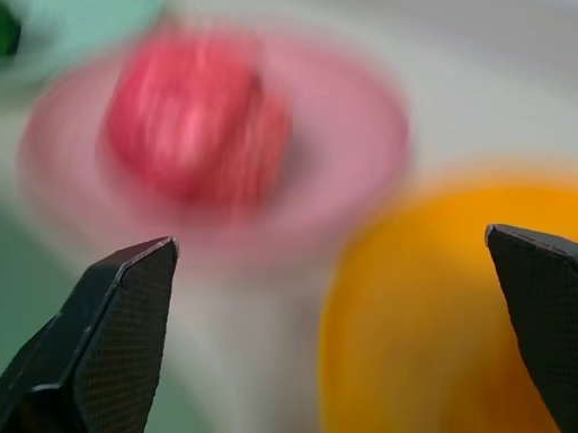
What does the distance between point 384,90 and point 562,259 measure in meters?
0.23

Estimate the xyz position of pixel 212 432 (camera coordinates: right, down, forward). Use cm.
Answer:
(-2.5, 7.2, 14.5)

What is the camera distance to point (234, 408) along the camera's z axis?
0.494 ft

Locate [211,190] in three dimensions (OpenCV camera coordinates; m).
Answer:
(-0.034, -0.011, 0.195)

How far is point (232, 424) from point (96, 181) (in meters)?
0.13

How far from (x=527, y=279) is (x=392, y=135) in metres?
0.17

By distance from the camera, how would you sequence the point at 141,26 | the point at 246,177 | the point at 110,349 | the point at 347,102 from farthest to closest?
1. the point at 141,26
2. the point at 347,102
3. the point at 246,177
4. the point at 110,349

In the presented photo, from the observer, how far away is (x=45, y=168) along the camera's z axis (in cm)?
22.3

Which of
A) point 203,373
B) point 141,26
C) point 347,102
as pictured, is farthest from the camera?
point 141,26

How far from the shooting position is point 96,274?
73 millimetres

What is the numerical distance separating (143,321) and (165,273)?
0.01 metres

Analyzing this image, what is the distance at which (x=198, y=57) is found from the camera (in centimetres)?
19.9

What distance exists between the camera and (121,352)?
0.07m

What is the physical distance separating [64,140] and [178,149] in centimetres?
8.9

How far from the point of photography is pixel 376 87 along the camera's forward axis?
0.952 feet

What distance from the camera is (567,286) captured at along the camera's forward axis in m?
0.07

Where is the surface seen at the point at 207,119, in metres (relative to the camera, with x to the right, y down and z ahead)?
(-0.034, -0.040, 0.186)

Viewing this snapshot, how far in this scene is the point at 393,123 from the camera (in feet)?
0.83

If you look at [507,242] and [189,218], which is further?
[189,218]

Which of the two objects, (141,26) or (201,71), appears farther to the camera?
(141,26)

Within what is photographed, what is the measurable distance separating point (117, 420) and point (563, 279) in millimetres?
76

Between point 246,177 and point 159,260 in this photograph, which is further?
point 246,177

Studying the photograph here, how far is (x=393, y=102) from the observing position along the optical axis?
27.9 centimetres
